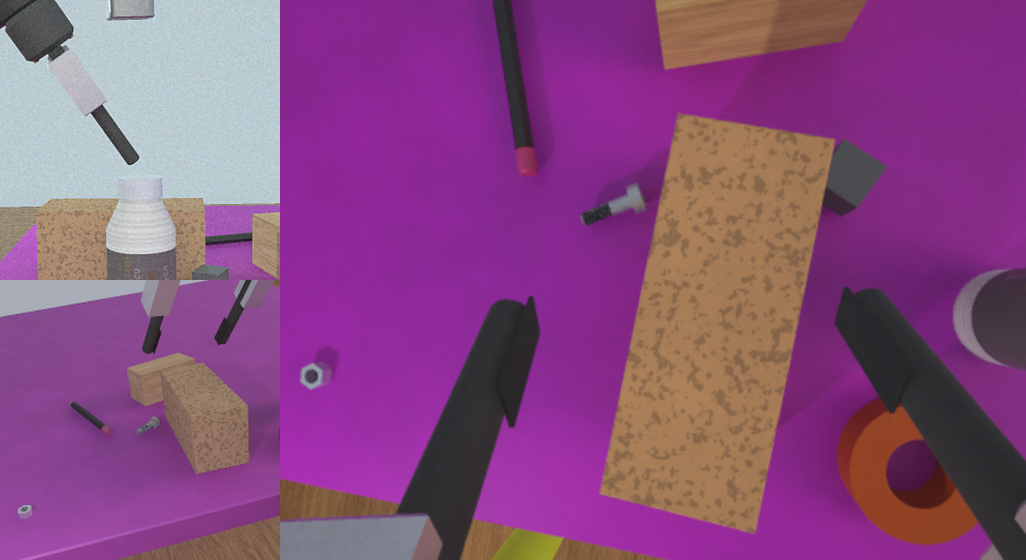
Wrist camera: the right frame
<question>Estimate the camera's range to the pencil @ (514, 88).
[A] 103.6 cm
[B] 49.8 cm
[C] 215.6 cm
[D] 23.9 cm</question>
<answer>D</answer>
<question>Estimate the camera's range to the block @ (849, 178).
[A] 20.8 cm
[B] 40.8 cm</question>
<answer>A</answer>
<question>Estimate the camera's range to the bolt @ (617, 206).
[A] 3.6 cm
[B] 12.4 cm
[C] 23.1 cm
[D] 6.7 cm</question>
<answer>C</answer>
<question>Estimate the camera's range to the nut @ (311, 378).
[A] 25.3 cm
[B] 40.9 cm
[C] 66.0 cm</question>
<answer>A</answer>
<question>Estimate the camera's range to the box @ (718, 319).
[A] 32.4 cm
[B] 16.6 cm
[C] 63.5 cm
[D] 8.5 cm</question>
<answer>B</answer>
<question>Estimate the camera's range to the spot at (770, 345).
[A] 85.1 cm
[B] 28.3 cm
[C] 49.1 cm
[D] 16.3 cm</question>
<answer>D</answer>
